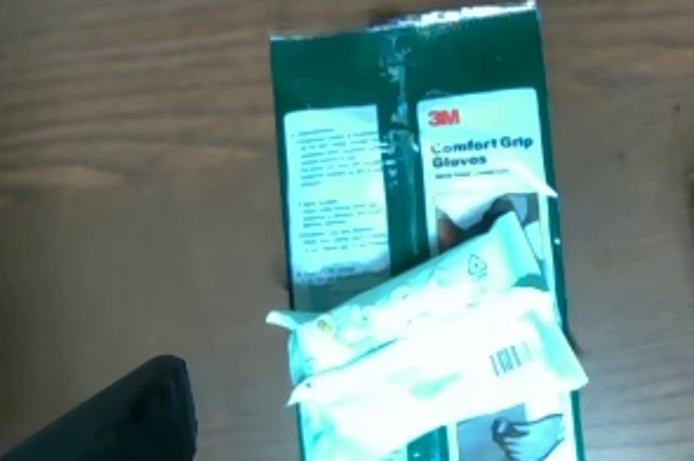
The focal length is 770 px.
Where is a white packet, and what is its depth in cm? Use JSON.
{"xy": [478, 361], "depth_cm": 34.5}
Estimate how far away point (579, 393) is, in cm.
37.1
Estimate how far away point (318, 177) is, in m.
0.380
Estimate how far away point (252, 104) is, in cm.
39.7
